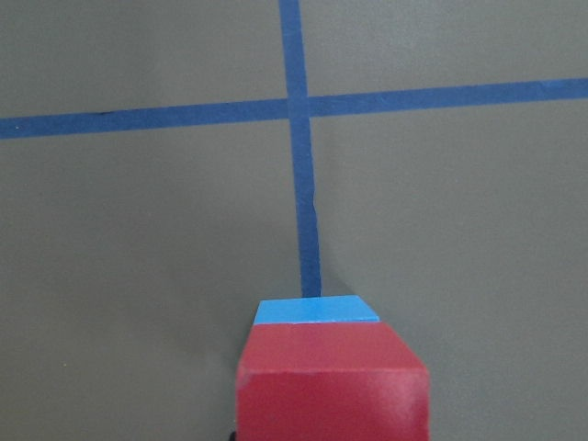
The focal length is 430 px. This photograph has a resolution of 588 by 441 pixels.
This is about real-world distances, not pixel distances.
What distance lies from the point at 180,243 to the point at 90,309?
5.4cm

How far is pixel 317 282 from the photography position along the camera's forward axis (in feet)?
0.688

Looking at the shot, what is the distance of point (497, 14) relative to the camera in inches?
8.27

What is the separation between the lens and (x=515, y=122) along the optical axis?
21.1 centimetres

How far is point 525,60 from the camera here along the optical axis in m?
0.210

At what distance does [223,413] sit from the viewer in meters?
0.209

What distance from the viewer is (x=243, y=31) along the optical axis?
207 mm

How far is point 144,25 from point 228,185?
87mm

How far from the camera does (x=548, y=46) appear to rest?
211 mm

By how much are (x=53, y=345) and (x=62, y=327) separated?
0.033 feet

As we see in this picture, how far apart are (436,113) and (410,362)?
0.138 metres

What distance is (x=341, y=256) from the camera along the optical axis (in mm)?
210

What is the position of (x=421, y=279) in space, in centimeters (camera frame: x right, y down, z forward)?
(6.3, 2.8, 21.1)

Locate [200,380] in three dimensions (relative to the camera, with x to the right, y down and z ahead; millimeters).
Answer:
(-46, 78, 209)

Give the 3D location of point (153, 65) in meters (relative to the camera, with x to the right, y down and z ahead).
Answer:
(-0.068, -0.076, 0.207)

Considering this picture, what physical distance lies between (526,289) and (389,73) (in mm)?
127

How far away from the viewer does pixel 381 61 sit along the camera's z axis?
209 millimetres

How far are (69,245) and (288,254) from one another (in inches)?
4.18
